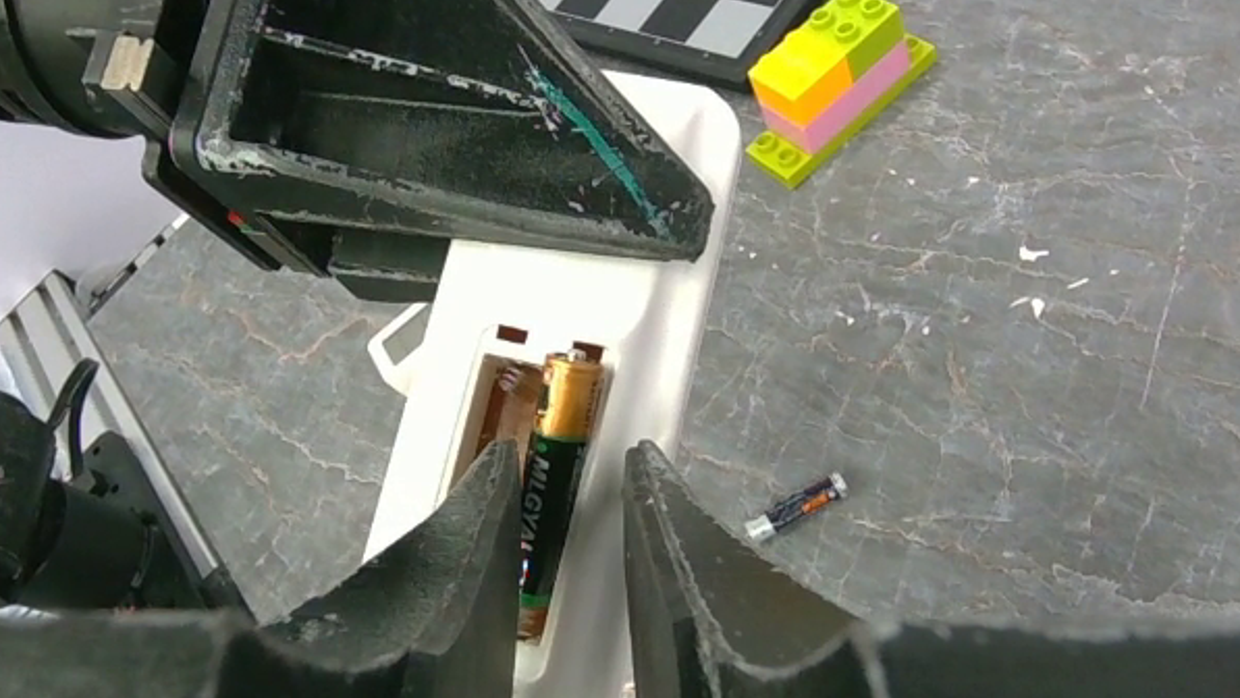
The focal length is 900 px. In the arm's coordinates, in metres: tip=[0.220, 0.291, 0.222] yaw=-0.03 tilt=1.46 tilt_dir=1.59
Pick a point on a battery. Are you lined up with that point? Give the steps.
Battery: pixel (565, 416)
Spot straight below the gripper: (573, 457)
Error right in the image: about 0.003 m
Error up in the image: about 0.003 m
Image right, in the arm's axes = (cos(yaw), sin(yaw)) = (cos(-0.03), sin(-0.03)) = (1.000, -0.030)
Image up, in the arm's axes = (-sin(yaw), cos(yaw)) = (0.030, 1.000)
Move = error right * image right + error up * image up = 0.003 * (1.000, -0.030) + 0.003 * (0.030, 1.000) = (0.003, 0.003) m
New position = tip + move = (0.220, 0.291) + (0.003, 0.003) = (0.223, 0.294) m
Length of the move = sqrt(0.003^2 + 0.003^2) = 0.004 m
Lined up (within 0.02 m)? 0.004 < 0.02, so yes
